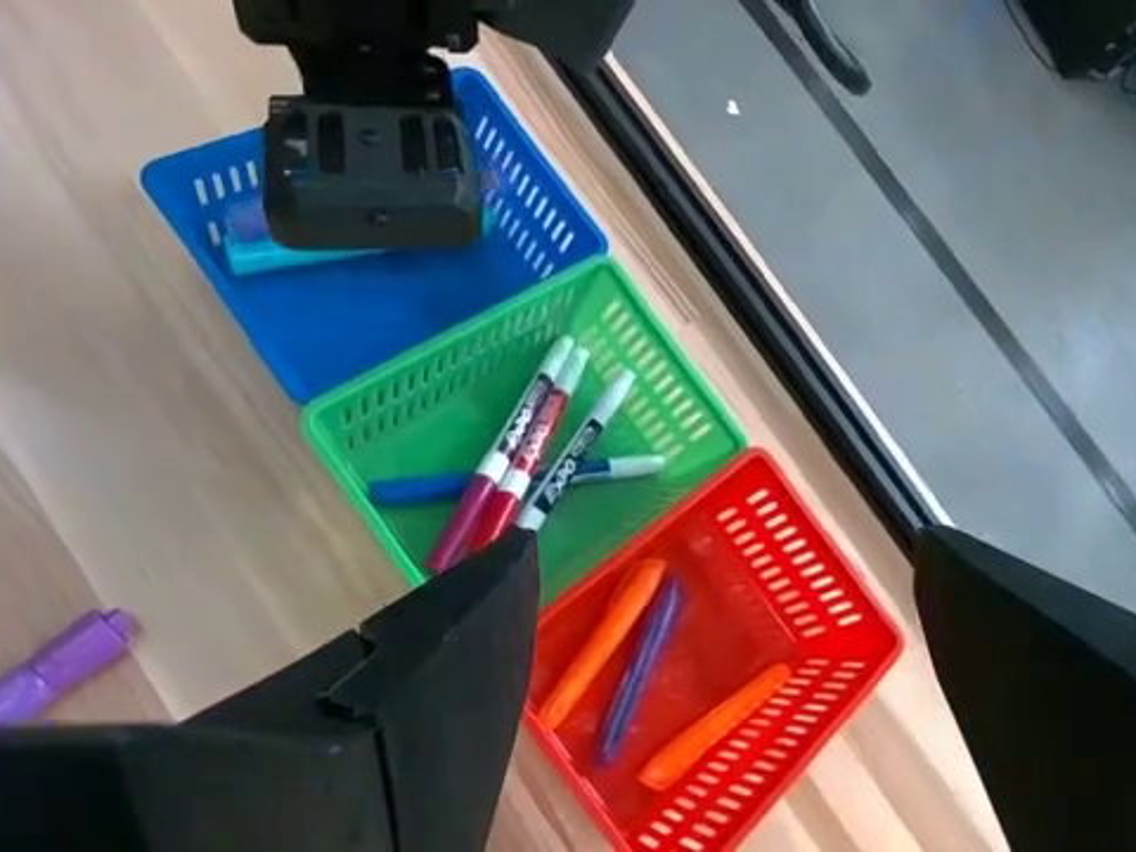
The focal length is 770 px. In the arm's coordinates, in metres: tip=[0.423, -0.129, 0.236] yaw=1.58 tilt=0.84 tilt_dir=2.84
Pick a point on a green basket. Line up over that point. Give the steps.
Green basket: pixel (524, 427)
Going straight down, the gripper lands at: (501, 704)
Offset right in the image ≈ -0.003 m
Offset up in the image ≈ 0.116 m
Image right, in the arm's axes = (cos(yaw), sin(yaw)) = (cos(1.58), sin(1.58)) = (-0.009, 1.000)
Image up, in the arm's axes = (-sin(yaw), cos(yaw)) = (-1.000, -0.009)
Move = offset right * image right + offset up * image up = -0.003 * (-0.009, 1.000) + 0.116 * (-1.000, -0.009) = (-0.116, -0.004) m
New position = tip + move = (0.423, -0.129) + (-0.116, -0.004) = (0.307, -0.133) m
Length of the move = sqrt((-0.116)^2 + (-0.004)^2) = 0.116 m
Already lined up (within 0.02 m)? 0.116 >= 0.02, so no
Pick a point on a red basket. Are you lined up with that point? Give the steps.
Red basket: pixel (699, 618)
Going straight down, the gripper lands at: (501, 704)
Offset right in the image ≈ 0.089 m
Offset up in the image ≈ 0.041 m
Image right, in the arm's axes = (cos(yaw), sin(yaw)) = (cos(1.58), sin(1.58)) = (-0.009, 1.000)
Image up, in the arm's axes = (-sin(yaw), cos(yaw)) = (-1.000, -0.009)
Move = offset right * image right + offset up * image up = 0.089 * (-0.009, 1.000) + 0.041 * (-1.000, -0.009) = (-0.042, 0.089) m
New position = tip + move = (0.423, -0.129) + (-0.042, 0.089) = (0.381, -0.040) m
Length of the move = sqrt((-0.042)^2 + 0.089^2) = 0.098 m
Lined up (within 0.02 m)? 0.098 >= 0.02, so no
